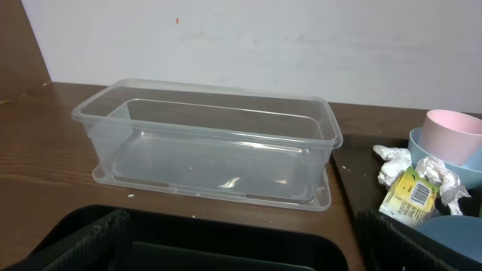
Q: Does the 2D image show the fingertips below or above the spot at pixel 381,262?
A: In the 2D image, the fingertips are above the spot at pixel 381,262.
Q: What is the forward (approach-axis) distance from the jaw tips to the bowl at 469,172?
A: About 19.5 centimeters along the axis.
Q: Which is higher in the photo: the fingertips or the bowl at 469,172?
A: In the photo, the bowl at 469,172 appears higher than the fingertips.
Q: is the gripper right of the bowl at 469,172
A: no
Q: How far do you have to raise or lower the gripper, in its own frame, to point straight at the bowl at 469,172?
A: It's 11.0 centimeters down in the gripper's frame.
